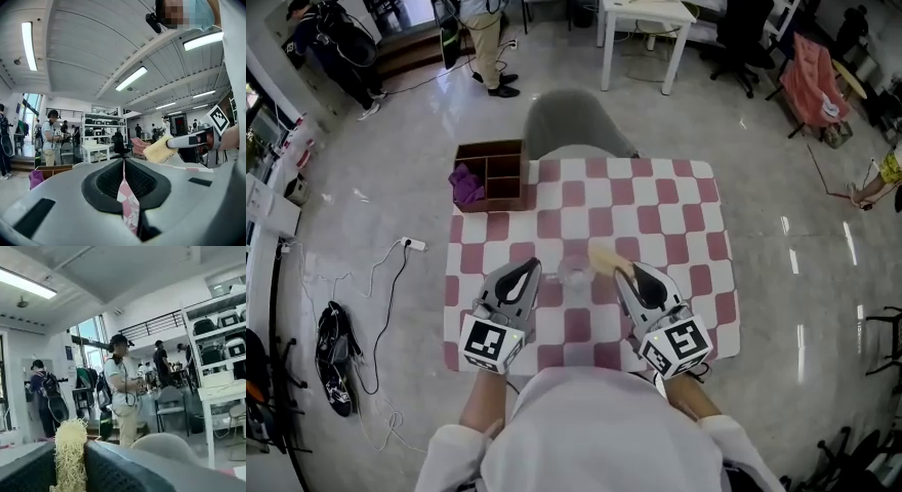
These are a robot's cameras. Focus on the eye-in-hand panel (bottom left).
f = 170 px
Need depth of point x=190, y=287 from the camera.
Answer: 698.2 cm
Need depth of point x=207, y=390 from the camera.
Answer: 193.0 cm
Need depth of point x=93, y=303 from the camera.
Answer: 344.4 cm
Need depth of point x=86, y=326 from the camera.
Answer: 543.1 cm
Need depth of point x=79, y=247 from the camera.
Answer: 189.9 cm
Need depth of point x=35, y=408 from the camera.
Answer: 293.4 cm
